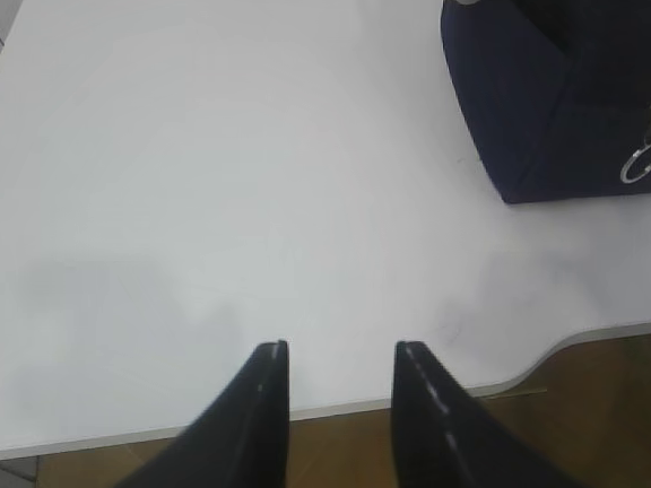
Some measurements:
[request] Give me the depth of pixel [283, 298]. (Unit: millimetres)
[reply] roughly 354 millimetres
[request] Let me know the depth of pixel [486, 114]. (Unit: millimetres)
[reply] roughly 375 millimetres
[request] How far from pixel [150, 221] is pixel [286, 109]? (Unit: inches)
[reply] roughly 5.7 inches
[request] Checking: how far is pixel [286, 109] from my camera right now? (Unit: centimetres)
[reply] roughly 45.7 centimetres
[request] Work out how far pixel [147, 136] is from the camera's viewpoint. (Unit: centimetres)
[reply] roughly 45.4 centimetres
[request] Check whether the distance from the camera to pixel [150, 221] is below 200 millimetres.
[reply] nope
